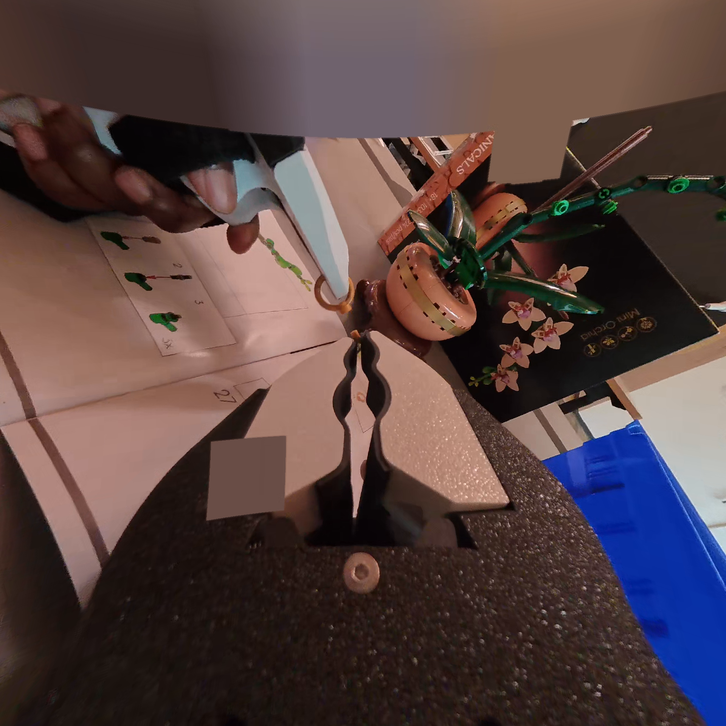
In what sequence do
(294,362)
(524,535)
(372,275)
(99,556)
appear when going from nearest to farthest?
1. (524,535)
2. (99,556)
3. (294,362)
4. (372,275)

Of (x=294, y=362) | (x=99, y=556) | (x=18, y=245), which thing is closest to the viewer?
(x=99, y=556)

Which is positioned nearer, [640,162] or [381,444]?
[381,444]

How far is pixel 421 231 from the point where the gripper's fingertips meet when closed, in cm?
10.3

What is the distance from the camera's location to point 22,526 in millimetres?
83

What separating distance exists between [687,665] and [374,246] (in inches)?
14.99

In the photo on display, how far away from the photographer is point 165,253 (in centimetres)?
15.9

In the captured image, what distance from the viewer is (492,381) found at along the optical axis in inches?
12.85

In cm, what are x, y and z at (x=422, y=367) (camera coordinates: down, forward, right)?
(0.1, 10.5, 2.0)

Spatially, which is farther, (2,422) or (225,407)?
(225,407)

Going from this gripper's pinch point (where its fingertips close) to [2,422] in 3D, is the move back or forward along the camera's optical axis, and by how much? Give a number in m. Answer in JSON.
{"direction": "back", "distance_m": 0.053}

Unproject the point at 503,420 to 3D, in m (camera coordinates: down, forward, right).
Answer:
(0.061, 0.326, 0.150)

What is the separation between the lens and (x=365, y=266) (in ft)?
1.058

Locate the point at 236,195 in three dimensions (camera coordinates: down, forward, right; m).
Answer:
(-0.064, 0.116, -0.048)

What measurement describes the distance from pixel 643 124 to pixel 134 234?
1.642 feet

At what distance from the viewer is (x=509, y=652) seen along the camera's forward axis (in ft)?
0.136

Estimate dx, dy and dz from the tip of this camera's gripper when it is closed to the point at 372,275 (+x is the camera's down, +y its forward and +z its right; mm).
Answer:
(-83, 181, 12)

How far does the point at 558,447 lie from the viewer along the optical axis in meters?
0.475

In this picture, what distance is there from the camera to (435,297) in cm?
21.2

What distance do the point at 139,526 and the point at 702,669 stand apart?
20.7cm

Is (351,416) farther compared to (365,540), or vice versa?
(351,416)

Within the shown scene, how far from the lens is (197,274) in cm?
16.6

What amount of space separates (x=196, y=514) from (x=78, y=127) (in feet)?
0.454

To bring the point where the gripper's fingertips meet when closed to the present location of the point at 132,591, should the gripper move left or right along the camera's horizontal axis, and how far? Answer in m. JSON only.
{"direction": "left", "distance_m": 0.036}

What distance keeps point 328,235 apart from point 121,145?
0.078m

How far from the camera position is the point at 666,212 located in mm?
326

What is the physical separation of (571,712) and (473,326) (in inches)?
12.52
